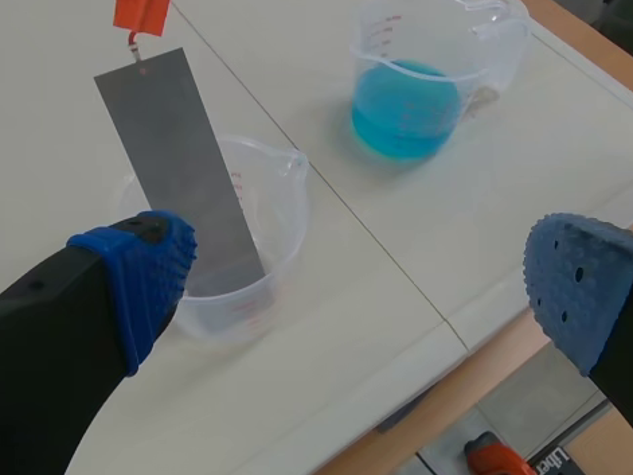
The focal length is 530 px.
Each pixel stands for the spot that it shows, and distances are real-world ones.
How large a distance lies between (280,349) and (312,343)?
19mm

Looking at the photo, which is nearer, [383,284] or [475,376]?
[383,284]

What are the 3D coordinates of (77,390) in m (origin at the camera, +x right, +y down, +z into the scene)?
(-0.040, 0.026, 0.088)

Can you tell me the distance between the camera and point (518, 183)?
379 mm

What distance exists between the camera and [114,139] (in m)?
0.375

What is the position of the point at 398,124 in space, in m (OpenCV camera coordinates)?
(0.054, -0.075, 0.347)

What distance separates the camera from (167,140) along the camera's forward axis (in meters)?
0.260

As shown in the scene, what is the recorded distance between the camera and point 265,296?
0.280m

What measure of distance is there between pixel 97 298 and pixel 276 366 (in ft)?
0.724

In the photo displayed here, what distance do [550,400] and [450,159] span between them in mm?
948

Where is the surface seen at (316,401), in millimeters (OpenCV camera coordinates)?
(0, 90, 294)

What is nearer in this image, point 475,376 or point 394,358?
point 394,358

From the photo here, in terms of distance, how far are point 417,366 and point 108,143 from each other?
0.259 metres

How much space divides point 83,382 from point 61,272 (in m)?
0.019

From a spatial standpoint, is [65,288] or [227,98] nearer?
[65,288]

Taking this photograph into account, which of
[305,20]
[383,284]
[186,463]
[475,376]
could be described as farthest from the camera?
[475,376]

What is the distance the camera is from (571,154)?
0.396 metres

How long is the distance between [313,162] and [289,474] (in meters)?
0.203

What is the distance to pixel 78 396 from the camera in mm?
89

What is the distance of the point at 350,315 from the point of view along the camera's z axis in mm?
320

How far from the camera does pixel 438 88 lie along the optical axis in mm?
317

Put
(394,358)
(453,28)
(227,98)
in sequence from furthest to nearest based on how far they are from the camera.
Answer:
(227,98)
(453,28)
(394,358)

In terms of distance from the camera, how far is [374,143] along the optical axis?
1.231 feet
